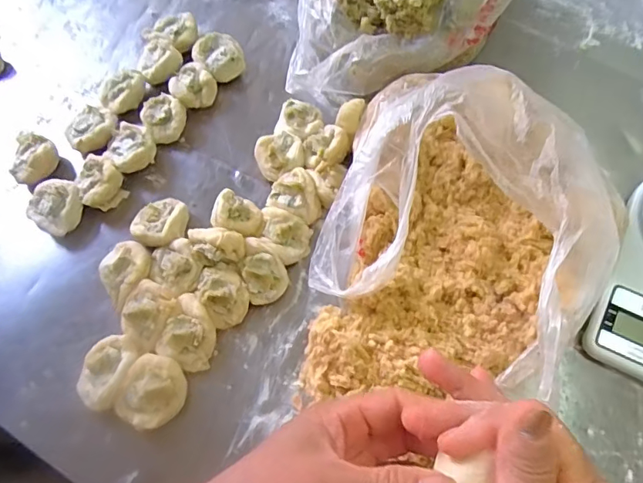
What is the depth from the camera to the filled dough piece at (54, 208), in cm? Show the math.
Opposite edges: (55, 178), (55, 237)
True span across the view ≈ 5.4 cm
Span in pixels = 237 − 178 = 59 px
Focal length ≈ 480 px
Depth = focal length × true span ÷ span in pixels = 480 × 5.4 ÷ 59 = 43.9 cm
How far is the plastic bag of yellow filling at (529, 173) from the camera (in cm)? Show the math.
Opposite edges: (354, 142), (612, 270)
True span across the view ≈ 22.7 cm
Span in pixels = √((612 − 354)² + (270 − 142)²) = 288 px
Depth = focal length × true span ÷ span in pixels = 480 × 22.7 ÷ 288 = 37.8 cm
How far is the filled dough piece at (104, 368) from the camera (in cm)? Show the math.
Opposite edges: (127, 335), (87, 407)
True span across the view ≈ 6.5 cm
Span in pixels = √((127 − 87)² + (407 − 335)²) = 82 px
Depth = focal length × true span ÷ span in pixels = 480 × 6.5 ÷ 82 = 38.0 cm
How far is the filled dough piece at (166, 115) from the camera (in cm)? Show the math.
Opposite edges: (162, 92), (162, 144)
True span across the view ≈ 5.3 cm
Span in pixels = 144 − 92 = 52 px
Depth = focal length × true span ÷ span in pixels = 480 × 5.3 ÷ 52 = 48.9 cm
